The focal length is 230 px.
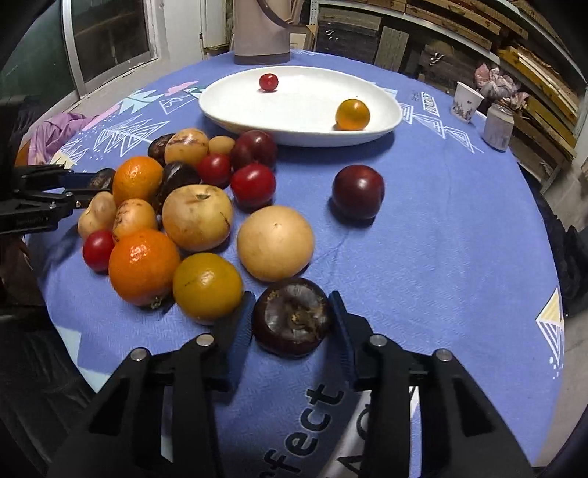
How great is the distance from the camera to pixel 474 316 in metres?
0.121

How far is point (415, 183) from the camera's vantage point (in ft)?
0.643

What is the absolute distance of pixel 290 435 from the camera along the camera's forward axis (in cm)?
8.2

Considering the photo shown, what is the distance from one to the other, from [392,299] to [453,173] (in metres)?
0.199

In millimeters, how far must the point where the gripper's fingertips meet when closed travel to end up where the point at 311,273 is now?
23

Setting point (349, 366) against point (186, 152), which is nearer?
point (349, 366)

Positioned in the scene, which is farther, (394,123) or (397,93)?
(397,93)

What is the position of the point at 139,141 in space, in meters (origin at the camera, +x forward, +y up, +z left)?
(0.232, 0.136, 0.204)

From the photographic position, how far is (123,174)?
5.24 inches

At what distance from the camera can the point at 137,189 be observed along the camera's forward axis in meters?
0.137

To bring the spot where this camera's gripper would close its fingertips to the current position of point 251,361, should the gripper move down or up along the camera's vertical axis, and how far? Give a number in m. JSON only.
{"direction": "down", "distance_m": 0.028}

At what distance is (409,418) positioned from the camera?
4.0 cm

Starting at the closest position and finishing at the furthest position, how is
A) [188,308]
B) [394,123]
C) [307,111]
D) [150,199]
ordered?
[188,308]
[150,199]
[394,123]
[307,111]

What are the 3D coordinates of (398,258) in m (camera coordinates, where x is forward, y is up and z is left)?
(0.148, -0.012, -0.077)

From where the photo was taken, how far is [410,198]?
18.3 cm

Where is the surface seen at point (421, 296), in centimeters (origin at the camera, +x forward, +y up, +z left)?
(13.1, -3.7, -8.9)

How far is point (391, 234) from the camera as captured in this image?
16.0cm

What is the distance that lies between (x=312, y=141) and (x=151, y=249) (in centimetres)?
15.3

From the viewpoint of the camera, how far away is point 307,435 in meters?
0.082

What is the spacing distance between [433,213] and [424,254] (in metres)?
0.051

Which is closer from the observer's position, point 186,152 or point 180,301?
point 180,301

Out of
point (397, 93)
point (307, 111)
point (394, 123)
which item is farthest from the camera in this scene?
point (397, 93)

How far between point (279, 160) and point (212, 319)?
15.6 cm

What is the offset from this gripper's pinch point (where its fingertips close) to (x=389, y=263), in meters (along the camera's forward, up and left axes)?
(0.017, 0.022, -0.067)

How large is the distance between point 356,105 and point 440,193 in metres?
0.126

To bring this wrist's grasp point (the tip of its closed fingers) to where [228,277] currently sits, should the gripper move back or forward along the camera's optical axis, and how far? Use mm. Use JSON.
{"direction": "back", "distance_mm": 24}

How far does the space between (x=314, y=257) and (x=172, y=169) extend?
11.6cm
